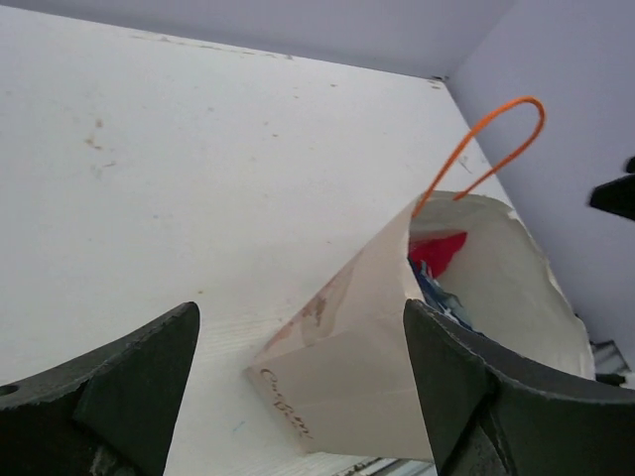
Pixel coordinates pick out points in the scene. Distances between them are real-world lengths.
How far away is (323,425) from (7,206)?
0.403 meters

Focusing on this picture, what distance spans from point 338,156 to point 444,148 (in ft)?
0.962

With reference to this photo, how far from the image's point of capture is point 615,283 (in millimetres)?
759

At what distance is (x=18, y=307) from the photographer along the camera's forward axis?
373mm

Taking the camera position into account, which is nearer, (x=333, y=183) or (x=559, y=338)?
(x=559, y=338)

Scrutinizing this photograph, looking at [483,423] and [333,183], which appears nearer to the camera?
[483,423]

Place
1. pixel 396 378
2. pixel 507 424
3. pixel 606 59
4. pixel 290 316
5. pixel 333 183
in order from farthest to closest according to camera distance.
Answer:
pixel 606 59, pixel 333 183, pixel 290 316, pixel 396 378, pixel 507 424

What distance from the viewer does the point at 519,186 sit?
2.948 ft

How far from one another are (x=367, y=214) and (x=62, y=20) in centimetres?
53.7

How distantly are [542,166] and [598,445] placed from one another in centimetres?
93.9

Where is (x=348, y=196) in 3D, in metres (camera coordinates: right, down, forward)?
(0.041, -0.074, 0.643)

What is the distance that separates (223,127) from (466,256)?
0.408m

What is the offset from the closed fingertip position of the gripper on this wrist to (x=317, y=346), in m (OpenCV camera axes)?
(0.003, 0.060, 0.161)

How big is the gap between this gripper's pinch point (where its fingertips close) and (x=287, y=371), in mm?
237

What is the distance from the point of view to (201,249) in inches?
19.17

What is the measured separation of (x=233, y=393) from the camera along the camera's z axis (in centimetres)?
42.5

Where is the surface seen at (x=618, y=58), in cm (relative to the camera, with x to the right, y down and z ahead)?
(55.3, -34.4, 71.9)

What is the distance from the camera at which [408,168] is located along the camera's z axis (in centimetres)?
75.2

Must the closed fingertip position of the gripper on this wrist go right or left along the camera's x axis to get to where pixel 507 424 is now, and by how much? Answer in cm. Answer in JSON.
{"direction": "right", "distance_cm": 4.2}

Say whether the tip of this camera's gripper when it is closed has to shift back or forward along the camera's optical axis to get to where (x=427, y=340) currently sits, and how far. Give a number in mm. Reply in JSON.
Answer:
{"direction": "back", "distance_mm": 29}

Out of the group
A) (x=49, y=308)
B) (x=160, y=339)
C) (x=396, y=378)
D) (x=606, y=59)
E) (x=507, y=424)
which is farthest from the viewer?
(x=606, y=59)

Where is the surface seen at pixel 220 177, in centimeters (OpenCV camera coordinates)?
(-14.7, -9.1, 55.0)

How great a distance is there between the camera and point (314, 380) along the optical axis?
334mm

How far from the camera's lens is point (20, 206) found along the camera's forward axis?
41.5 cm

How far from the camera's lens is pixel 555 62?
0.809 m

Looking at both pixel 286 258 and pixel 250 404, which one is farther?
pixel 286 258

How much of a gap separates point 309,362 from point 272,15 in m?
0.628
